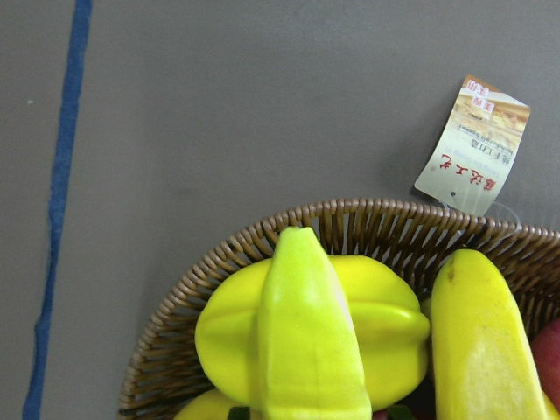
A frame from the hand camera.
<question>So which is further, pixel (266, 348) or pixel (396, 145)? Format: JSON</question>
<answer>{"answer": "pixel (396, 145)"}</answer>
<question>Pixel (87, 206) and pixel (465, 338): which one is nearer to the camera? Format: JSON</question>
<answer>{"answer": "pixel (465, 338)"}</answer>
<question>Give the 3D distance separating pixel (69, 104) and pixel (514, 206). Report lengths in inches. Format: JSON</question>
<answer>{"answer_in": 10}</answer>
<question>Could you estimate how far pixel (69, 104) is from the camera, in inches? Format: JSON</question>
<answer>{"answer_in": 9}</answer>
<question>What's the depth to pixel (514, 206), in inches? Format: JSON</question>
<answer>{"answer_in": 9}</answer>
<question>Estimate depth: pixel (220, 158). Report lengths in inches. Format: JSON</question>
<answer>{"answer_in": 9}</answer>
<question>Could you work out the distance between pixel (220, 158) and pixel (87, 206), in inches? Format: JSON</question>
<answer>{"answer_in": 3}</answer>
